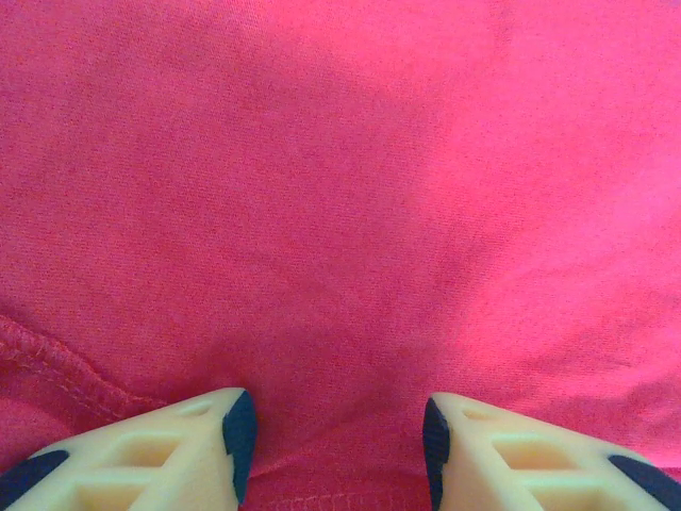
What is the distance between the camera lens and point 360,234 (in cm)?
9.7

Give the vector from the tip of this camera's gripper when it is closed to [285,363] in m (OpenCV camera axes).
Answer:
(-0.012, -0.010, 0.003)

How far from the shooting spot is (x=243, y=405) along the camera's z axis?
89 millimetres

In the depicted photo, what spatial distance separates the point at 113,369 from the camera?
8.9 cm

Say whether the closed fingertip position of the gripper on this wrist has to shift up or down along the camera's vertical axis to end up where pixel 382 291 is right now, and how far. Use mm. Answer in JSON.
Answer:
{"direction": "up", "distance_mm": 27}

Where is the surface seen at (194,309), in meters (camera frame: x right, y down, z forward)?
(-0.031, 0.011, 0.092)

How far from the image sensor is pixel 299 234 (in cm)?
9.4

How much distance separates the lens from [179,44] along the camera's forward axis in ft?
0.277

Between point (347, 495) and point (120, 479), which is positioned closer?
point (120, 479)

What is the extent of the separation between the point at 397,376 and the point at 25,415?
8.0 cm

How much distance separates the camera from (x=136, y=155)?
0.284 ft

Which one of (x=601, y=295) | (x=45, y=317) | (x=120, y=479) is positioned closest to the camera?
(x=120, y=479)

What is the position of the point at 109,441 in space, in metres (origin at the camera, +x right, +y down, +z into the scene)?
(-0.037, 0.030, 0.068)

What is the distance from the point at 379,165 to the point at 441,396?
0.053m

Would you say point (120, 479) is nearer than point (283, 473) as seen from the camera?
Yes

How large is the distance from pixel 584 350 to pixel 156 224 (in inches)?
4.23

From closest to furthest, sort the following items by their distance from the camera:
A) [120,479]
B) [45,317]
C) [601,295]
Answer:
[120,479] → [45,317] → [601,295]

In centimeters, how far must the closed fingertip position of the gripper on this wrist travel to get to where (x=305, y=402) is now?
0.8

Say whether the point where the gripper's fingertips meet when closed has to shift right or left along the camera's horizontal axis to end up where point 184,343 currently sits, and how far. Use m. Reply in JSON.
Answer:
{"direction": "left", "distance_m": 0.034}

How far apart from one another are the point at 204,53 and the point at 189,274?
4.6 centimetres

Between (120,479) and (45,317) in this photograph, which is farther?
(45,317)

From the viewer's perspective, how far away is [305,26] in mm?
89

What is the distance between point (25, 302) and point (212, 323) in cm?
3.7

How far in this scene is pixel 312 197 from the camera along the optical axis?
0.308 ft

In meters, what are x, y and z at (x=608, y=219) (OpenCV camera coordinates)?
(0.070, -0.010, 0.106)

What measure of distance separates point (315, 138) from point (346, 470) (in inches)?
3.11

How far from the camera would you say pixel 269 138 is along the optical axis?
91mm
